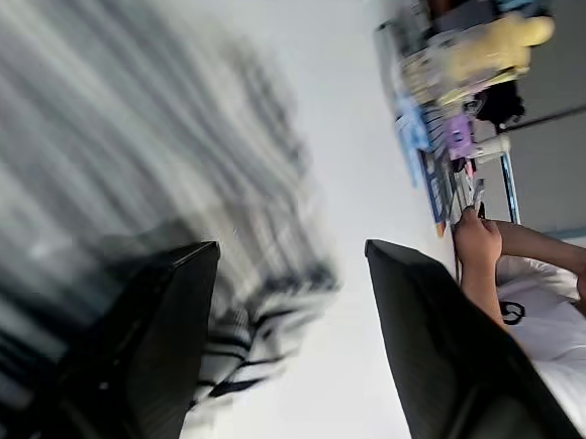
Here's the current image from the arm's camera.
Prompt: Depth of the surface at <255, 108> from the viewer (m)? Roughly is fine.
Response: 0.16 m

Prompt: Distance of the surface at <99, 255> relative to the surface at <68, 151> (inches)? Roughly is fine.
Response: 1 in

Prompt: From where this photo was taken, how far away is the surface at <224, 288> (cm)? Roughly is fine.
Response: 11 cm

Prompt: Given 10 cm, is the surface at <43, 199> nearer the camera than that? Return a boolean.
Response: true

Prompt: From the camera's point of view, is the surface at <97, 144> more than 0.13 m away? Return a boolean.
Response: false

